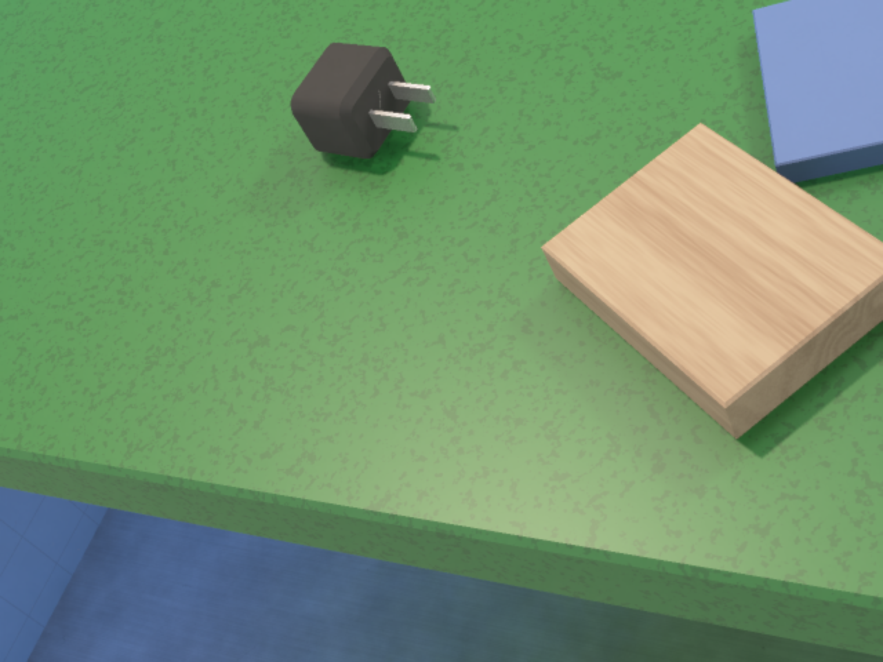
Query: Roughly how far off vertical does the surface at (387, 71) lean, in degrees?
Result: roughly 1°
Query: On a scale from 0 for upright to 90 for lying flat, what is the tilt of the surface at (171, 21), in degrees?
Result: roughly 90°
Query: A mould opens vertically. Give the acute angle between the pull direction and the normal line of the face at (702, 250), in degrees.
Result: roughly 0°
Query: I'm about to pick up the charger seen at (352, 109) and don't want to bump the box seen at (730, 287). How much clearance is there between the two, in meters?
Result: roughly 0.076 metres
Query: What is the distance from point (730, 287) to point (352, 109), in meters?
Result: roughly 0.143 metres
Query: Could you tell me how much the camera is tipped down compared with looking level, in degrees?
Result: roughly 47°
